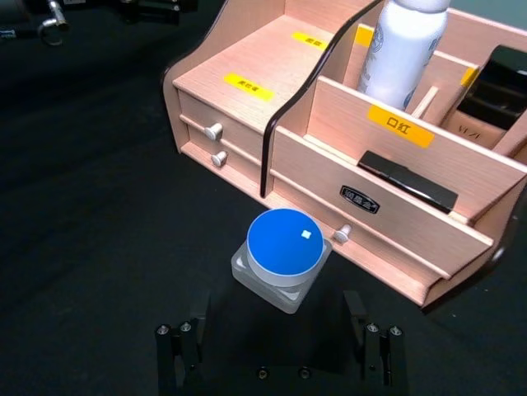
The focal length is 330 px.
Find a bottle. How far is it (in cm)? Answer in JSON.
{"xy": [410, 26], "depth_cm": 20.4}
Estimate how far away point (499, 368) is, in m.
0.230
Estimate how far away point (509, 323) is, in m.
0.249
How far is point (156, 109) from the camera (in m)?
0.383
